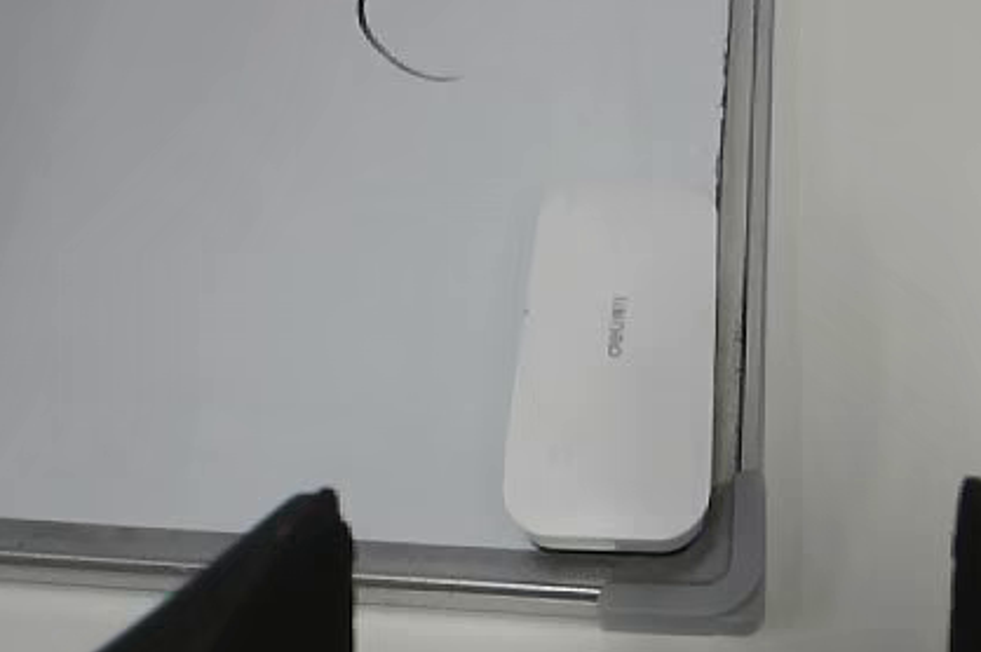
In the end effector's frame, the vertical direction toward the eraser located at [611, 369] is down.
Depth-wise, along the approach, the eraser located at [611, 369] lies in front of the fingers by 218 millimeters.
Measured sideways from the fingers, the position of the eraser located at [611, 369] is 7 millimeters to the left.
